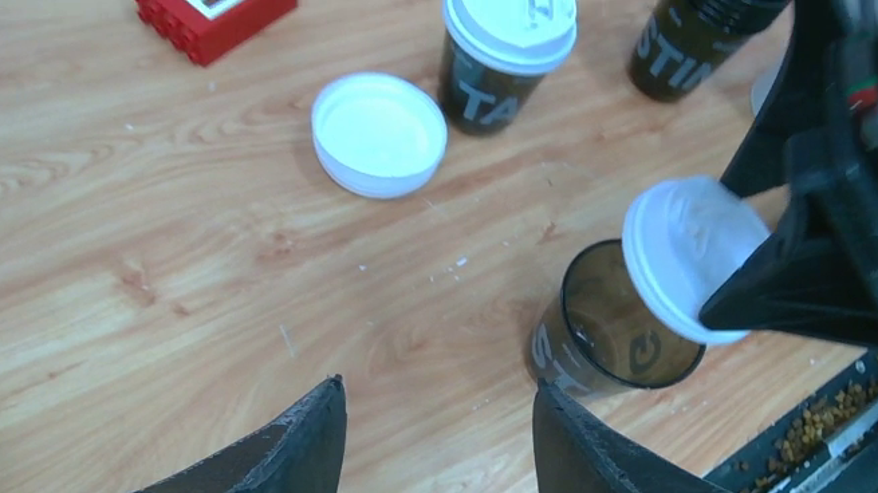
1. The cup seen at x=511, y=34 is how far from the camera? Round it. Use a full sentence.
Seen from the camera, the cup seen at x=511, y=34 lies at a depth of 36 cm.
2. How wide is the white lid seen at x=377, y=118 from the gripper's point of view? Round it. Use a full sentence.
In reality, the white lid seen at x=377, y=118 is 9 cm wide.
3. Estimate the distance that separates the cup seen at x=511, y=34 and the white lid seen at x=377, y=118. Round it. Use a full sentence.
The distance from the cup seen at x=511, y=34 to the white lid seen at x=377, y=118 is 11 cm.
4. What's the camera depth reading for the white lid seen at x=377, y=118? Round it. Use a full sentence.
The distance from the camera to the white lid seen at x=377, y=118 is 40 cm.
